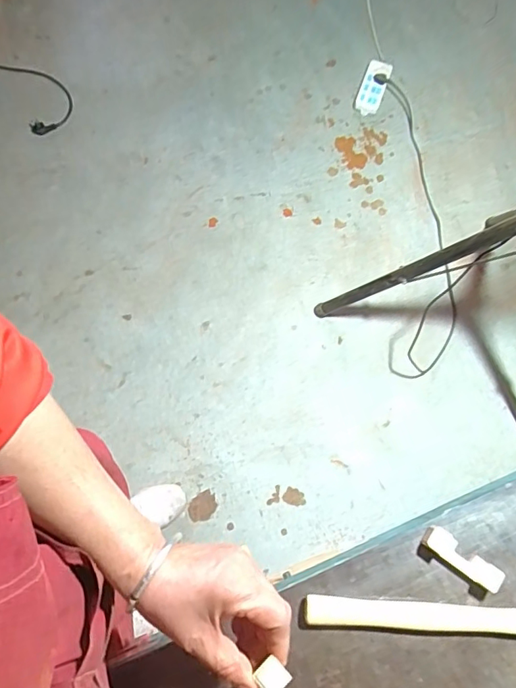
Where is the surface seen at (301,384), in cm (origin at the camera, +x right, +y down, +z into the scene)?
(11.7, 11.0, 136.4)

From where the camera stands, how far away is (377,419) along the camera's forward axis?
1.334 metres

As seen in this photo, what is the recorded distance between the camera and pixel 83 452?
1.270 feet

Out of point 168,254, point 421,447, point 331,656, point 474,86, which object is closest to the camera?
point 331,656

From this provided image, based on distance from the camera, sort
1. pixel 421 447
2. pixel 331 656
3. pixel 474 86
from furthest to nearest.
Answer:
pixel 474 86, pixel 421 447, pixel 331 656

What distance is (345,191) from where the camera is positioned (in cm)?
151.3

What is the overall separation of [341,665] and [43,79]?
1752 millimetres

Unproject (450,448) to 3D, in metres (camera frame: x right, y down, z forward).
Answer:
(0.497, 0.271, 1.300)

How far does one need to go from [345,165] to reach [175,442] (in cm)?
96.6

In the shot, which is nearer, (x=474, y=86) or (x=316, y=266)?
(x=316, y=266)

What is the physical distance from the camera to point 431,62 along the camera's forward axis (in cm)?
163.8

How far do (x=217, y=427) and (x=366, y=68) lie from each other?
4.029ft

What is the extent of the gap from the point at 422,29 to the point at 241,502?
161.4cm

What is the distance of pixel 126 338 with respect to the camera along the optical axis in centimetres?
136.7

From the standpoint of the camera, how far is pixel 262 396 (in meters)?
1.353

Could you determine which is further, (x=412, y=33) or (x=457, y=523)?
(x=412, y=33)

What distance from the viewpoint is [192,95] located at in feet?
5.091

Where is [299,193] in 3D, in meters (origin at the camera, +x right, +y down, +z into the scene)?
(0.123, -0.451, 1.508)

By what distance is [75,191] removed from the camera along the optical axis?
1481mm

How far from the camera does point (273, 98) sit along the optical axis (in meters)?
1.596

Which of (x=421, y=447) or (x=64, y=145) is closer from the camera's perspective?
(x=421, y=447)

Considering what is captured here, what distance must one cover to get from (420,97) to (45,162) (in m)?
1.174

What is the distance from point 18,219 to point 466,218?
1.317 meters
